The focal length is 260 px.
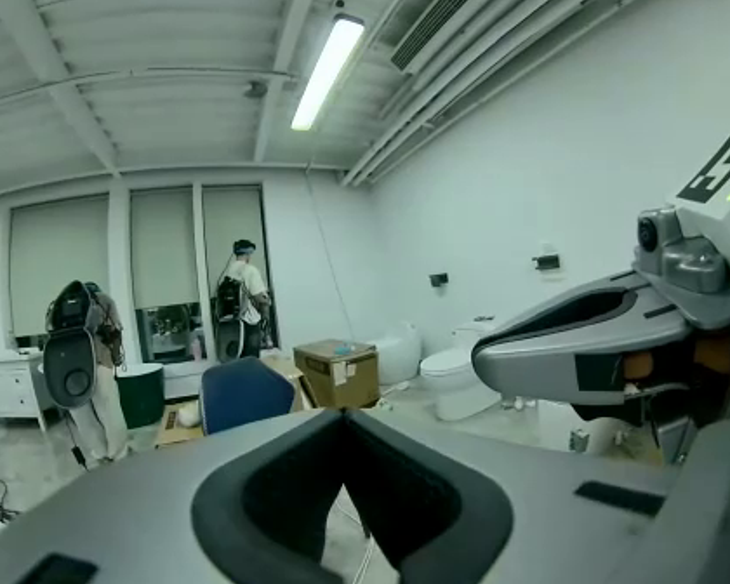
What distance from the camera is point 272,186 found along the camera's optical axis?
3213 millimetres

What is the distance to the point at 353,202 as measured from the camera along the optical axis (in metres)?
3.717

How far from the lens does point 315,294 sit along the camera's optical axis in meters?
3.373

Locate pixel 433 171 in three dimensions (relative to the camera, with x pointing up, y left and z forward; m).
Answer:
(1.322, -0.771, 2.724)

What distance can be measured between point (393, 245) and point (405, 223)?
15.08 inches

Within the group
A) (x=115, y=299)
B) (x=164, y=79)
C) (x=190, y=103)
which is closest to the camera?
(x=164, y=79)

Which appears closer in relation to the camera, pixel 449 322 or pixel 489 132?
pixel 489 132

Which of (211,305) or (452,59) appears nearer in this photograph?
(452,59)

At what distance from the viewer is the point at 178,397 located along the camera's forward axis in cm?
244.2

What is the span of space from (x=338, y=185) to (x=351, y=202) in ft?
1.065

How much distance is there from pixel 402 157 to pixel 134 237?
3458mm

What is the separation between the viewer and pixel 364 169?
329.0 centimetres

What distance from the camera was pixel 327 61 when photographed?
1.456 meters

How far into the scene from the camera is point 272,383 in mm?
1153

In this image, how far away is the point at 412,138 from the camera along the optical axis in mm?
2823

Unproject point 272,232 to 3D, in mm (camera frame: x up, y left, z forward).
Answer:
(765, 1178, 3180)

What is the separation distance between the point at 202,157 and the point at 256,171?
28.49 inches

